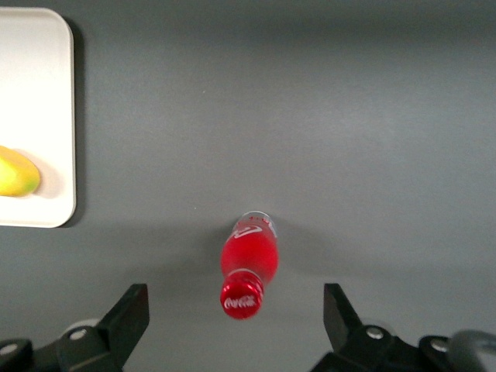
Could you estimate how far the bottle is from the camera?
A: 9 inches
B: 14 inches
A

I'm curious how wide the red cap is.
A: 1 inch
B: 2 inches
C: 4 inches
A

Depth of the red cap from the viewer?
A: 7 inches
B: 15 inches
A

